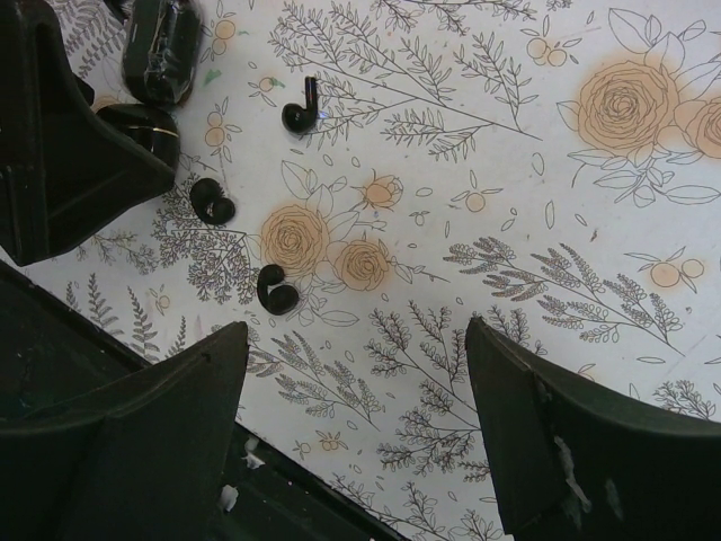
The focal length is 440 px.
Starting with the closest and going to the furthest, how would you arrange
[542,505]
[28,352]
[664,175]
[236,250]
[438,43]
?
[542,505] < [664,175] < [438,43] < [236,250] < [28,352]

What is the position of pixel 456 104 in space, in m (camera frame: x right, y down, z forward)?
(0.047, -0.084, 0.218)

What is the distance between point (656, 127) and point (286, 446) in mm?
242

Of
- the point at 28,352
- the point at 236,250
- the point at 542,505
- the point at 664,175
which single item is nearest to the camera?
the point at 542,505

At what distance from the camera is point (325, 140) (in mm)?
236

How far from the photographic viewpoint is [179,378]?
0.311 ft

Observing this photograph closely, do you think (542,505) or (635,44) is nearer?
(542,505)

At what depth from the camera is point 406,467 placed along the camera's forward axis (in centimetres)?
22.8

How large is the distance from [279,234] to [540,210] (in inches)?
5.29

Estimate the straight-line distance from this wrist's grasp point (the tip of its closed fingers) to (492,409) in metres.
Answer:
0.050

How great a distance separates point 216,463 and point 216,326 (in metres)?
0.147

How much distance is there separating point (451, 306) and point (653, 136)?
0.387 ft

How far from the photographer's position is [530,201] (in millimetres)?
210

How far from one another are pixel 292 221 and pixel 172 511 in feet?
0.558

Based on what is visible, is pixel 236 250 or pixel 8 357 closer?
pixel 236 250

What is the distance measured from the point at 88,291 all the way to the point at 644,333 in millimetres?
314

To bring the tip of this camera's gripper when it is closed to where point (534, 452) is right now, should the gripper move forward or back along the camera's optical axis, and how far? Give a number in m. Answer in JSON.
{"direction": "back", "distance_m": 0.057}

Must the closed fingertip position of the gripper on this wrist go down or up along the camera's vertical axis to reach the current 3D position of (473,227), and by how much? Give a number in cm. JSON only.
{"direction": "up", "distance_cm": 4.3}

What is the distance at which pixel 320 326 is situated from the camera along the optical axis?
239 millimetres

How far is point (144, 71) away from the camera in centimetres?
23.7

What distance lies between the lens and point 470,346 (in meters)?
0.146

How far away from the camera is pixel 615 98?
199 mm

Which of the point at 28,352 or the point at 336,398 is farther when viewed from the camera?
the point at 28,352

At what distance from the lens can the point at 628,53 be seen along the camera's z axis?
197 mm

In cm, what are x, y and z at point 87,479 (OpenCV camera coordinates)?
(-3.9, 2.9, 6.3)

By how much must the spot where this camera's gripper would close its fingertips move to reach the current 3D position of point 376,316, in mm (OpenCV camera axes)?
(10, 2, 81)

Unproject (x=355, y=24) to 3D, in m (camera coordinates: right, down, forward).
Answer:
(-0.003, -0.132, 0.231)
